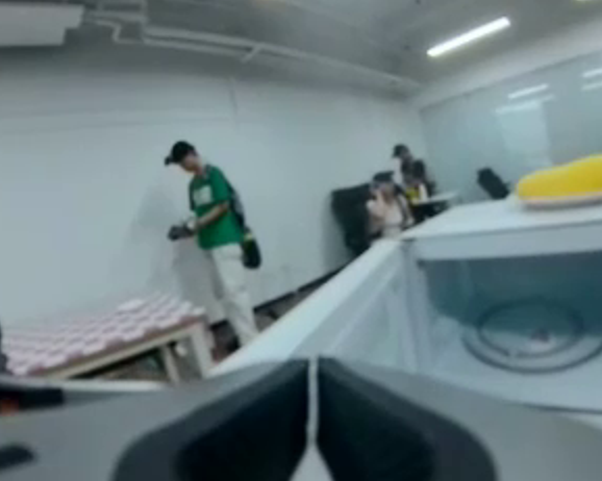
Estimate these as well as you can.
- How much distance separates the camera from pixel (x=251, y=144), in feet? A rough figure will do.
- 11 ft
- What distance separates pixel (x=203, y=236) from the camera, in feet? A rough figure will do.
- 7 ft
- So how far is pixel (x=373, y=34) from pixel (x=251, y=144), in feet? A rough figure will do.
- 9 ft
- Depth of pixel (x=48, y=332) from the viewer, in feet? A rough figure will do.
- 4 ft
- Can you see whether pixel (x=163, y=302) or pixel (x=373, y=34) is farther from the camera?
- Pixel (x=373, y=34)
